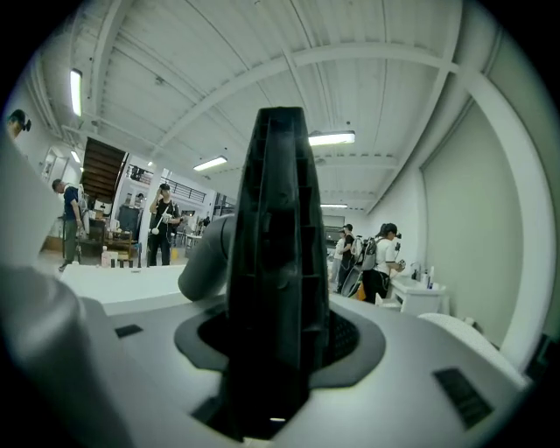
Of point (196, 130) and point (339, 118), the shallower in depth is point (339, 118).
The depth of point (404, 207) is 2.04 m.
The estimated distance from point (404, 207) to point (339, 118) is 2.06 m.
